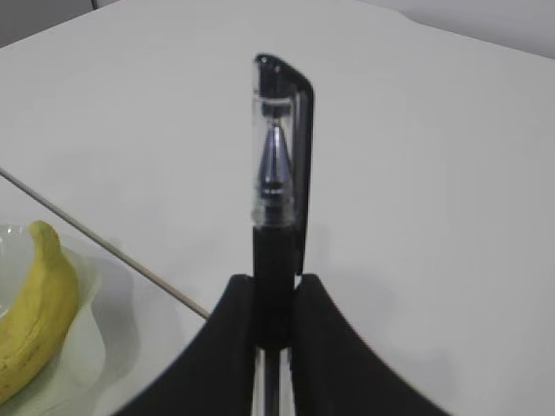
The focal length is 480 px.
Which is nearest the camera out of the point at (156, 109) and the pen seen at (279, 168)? the pen seen at (279, 168)
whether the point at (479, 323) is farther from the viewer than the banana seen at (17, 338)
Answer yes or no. yes
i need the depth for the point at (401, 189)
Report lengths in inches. 18.4 in
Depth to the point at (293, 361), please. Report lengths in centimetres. 10.8 cm
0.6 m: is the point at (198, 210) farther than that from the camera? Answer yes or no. no
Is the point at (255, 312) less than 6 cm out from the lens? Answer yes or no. no
